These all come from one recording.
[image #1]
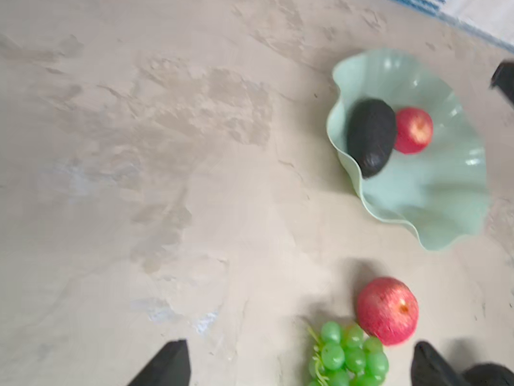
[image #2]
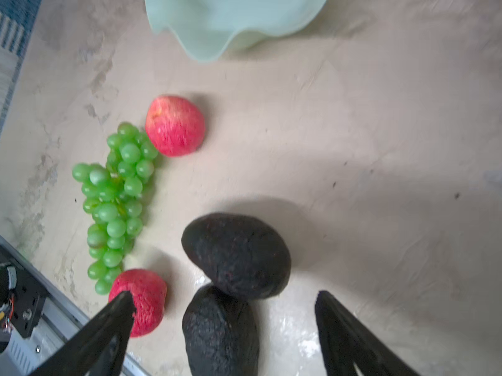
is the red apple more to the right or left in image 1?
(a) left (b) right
b
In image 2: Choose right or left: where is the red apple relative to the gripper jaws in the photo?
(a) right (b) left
b
